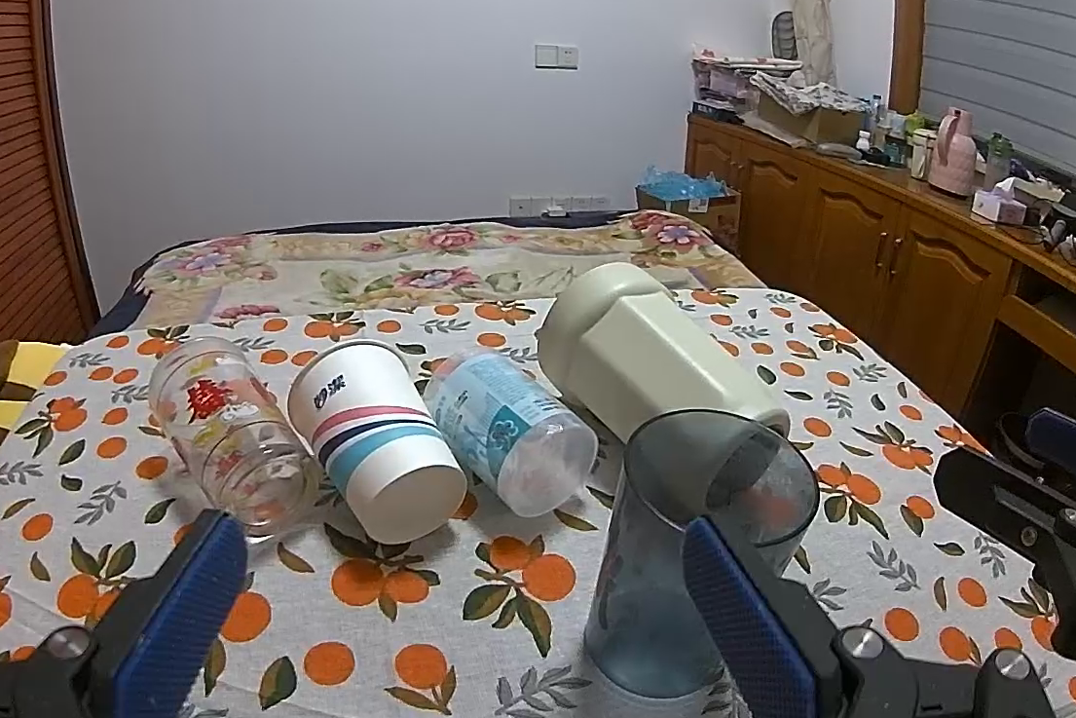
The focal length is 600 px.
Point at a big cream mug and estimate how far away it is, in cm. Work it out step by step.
Position in the image: (652, 353)
Edge pixels: (611, 431), (704, 330)
Apparent size = √((704 - 611)² + (431 - 330)²) = 137 px
Real size ≈ 7.4 cm
Distance = focal length × real size / apparent size = 600 × 7.4 / 137 = 32.4 cm
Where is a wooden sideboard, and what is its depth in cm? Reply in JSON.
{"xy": [909, 250], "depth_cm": 124.7}
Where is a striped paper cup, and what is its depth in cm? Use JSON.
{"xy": [379, 440], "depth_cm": 26.1}
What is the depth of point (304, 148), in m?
2.08
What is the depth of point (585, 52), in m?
2.07
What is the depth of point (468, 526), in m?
0.29
